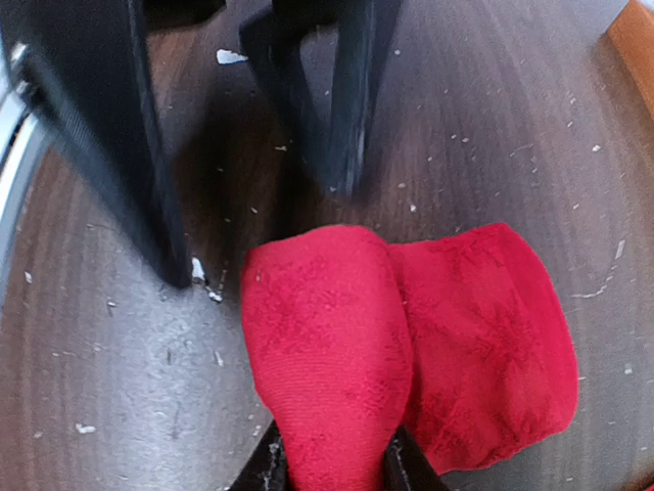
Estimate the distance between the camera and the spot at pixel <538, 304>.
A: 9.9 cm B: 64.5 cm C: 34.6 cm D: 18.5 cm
A: 9.9 cm
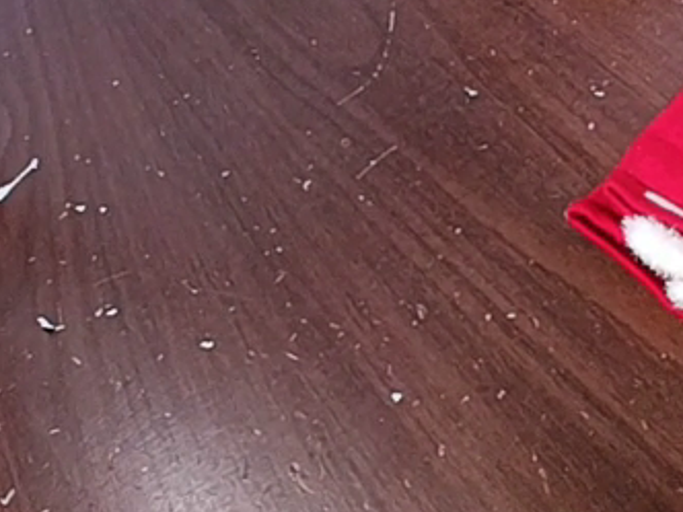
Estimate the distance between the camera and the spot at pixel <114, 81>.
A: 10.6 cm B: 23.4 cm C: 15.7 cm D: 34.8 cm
D: 34.8 cm
